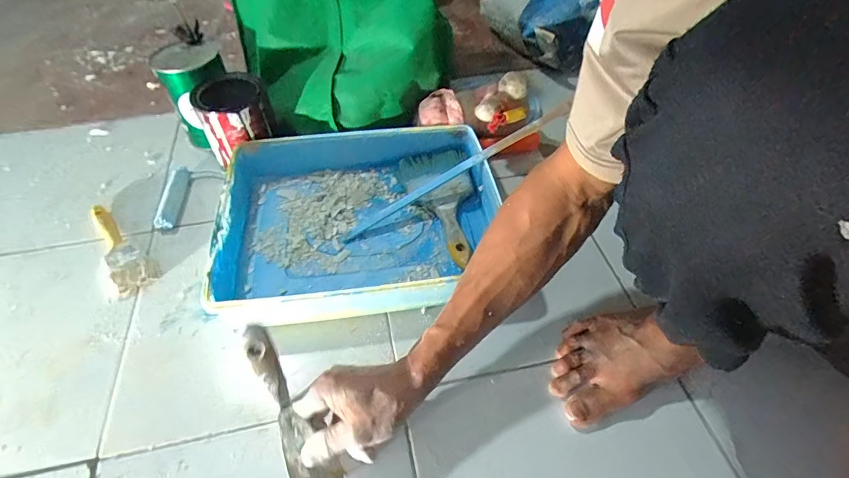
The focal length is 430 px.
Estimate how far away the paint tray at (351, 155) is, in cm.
56.5
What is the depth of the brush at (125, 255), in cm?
56.9
